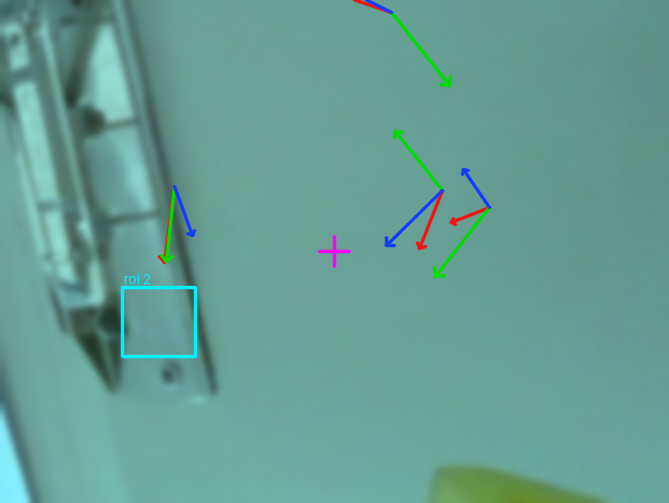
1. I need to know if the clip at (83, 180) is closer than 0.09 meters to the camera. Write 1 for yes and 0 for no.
0
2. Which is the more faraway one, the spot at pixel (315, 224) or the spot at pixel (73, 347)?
the spot at pixel (73, 347)
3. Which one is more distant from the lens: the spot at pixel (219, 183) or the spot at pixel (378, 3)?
the spot at pixel (219, 183)
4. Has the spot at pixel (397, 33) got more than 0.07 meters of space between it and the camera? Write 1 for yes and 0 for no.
1
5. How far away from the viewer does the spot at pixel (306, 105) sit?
about 0.174 meters
